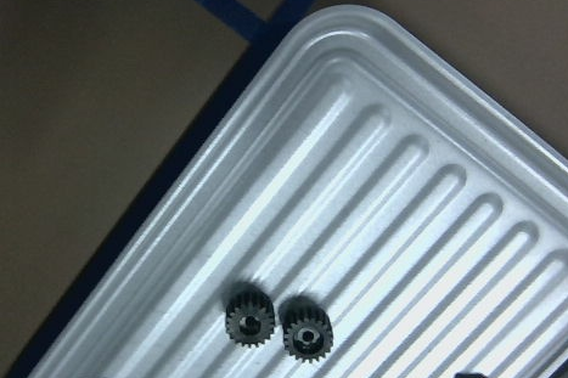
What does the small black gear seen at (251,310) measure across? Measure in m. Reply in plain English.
The estimated width of the small black gear seen at (251,310) is 0.020 meters.

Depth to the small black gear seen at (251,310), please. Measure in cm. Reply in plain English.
The small black gear seen at (251,310) lies at roughly 23.7 centimeters from the camera.

